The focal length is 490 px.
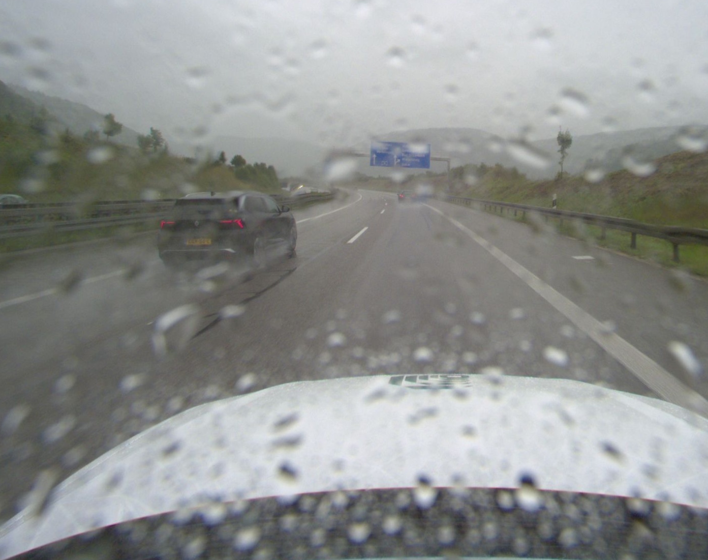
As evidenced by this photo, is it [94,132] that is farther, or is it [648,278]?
[94,132]

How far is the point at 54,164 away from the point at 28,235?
45153 millimetres

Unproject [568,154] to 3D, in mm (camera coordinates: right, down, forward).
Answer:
(16053, -9036, 33888)

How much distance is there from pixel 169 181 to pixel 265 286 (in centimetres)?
222

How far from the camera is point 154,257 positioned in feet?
27.2

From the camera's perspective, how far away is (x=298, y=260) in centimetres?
1117

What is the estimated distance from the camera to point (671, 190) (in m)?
17.4

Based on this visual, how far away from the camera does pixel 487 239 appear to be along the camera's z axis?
14.2m

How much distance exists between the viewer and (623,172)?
2505cm

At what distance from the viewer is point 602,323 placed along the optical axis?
208 inches

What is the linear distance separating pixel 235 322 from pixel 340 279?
269 centimetres

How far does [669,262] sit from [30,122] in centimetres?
7601

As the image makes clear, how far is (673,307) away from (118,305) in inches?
305

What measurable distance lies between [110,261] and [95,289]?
135 cm

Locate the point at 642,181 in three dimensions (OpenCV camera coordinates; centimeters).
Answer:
(1365, -444, 2119)

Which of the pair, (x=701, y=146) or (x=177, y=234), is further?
(x=701, y=146)

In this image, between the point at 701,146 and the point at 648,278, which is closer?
the point at 648,278

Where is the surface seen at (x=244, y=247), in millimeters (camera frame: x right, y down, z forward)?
(-1788, -579, 8737)

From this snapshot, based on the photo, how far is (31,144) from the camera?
55.2 metres

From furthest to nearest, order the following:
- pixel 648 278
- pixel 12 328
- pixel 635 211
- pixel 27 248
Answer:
1. pixel 635 211
2. pixel 27 248
3. pixel 648 278
4. pixel 12 328

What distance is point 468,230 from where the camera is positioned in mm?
17423

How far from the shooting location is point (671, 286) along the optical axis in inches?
269

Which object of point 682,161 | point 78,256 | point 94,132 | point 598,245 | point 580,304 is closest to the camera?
point 580,304
